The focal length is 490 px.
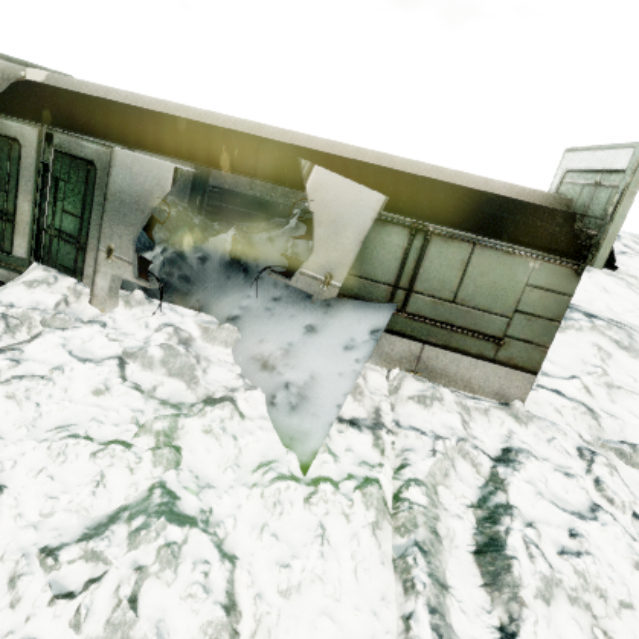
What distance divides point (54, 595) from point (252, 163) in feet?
21.4

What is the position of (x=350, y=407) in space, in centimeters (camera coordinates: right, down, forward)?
(40, 127, 730)

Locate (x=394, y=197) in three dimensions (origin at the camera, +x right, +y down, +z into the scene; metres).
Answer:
(1.18, -2.02, 8.14)

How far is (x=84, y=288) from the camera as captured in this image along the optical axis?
7874 millimetres

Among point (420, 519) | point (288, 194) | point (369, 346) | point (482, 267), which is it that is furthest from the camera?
point (288, 194)

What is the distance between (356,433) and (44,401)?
391 cm

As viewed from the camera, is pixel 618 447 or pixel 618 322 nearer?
pixel 618 447

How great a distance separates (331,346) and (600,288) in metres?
11.1

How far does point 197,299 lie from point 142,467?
4219 millimetres

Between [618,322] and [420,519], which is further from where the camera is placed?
[618,322]

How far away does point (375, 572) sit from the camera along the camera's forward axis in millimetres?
5034

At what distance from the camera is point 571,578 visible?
5578 millimetres

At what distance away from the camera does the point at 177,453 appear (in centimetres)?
534

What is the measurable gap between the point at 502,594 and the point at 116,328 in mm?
5898

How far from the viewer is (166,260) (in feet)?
29.9

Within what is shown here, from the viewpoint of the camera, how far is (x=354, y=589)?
15.7ft

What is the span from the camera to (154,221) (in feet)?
23.3

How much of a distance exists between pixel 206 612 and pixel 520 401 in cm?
601

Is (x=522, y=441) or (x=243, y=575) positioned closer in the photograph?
(x=243, y=575)

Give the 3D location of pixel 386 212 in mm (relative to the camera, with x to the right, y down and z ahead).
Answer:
(1034, -1738, 7980)

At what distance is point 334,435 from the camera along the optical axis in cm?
654

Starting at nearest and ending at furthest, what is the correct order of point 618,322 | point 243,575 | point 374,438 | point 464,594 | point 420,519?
1. point 243,575
2. point 464,594
3. point 420,519
4. point 374,438
5. point 618,322

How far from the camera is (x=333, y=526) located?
5.23 meters
